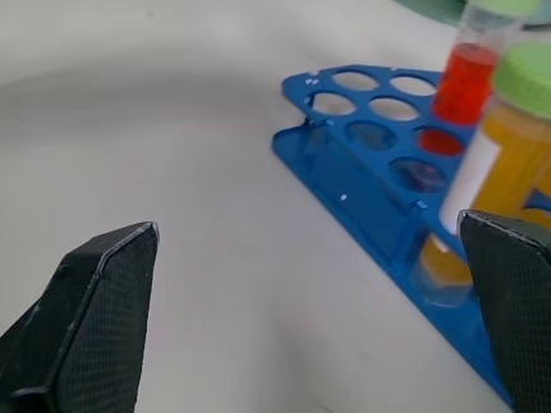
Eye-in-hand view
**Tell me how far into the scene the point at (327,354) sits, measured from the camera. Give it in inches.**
8.2

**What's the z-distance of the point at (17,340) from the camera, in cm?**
6.1

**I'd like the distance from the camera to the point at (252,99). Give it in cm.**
35.0

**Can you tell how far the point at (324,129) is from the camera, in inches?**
10.2

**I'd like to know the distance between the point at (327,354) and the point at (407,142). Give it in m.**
0.112

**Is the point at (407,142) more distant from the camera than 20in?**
no

